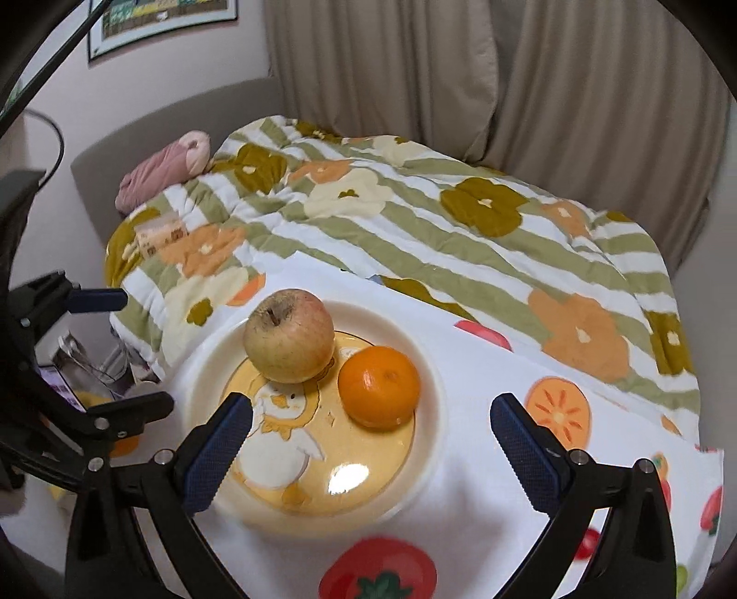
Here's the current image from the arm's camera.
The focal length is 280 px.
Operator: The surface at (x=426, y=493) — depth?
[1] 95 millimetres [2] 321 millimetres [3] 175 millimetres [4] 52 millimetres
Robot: [3] 175 millimetres
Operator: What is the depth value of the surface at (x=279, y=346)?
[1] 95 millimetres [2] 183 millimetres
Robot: [2] 183 millimetres
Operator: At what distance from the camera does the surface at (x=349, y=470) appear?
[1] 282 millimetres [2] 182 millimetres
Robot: [2] 182 millimetres
